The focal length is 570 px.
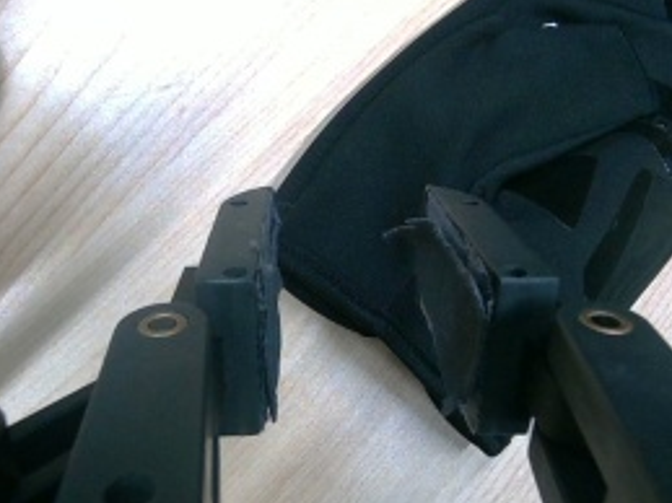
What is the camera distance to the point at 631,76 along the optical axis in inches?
6.68

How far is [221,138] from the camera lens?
0.156 metres

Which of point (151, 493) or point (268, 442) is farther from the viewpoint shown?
point (268, 442)

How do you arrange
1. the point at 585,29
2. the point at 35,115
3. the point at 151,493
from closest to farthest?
the point at 151,493
the point at 35,115
the point at 585,29

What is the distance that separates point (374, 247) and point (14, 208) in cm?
9.4

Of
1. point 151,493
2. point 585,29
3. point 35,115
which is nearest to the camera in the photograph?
point 151,493

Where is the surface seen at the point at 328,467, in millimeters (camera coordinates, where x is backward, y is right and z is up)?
(-149, -2, -57)

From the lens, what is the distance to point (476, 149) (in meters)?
0.156

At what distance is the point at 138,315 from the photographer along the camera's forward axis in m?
0.076

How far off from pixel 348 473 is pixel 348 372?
26 millimetres

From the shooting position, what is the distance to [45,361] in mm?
138

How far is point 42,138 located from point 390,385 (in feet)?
0.376

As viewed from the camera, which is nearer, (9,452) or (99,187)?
(9,452)

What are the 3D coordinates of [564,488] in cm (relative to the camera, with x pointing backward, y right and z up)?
(-6.9, 2.7, -2.9)

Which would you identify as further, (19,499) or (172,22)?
(172,22)

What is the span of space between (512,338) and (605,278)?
0.302 feet

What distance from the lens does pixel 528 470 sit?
0.529 feet

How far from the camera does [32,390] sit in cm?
13.6

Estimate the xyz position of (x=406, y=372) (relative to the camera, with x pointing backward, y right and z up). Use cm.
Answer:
(-15.8, 1.9, -3.4)

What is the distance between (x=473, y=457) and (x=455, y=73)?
108 mm

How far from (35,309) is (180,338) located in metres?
0.088

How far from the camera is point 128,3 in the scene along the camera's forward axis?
0.156 meters

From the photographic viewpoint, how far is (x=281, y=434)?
0.148 metres
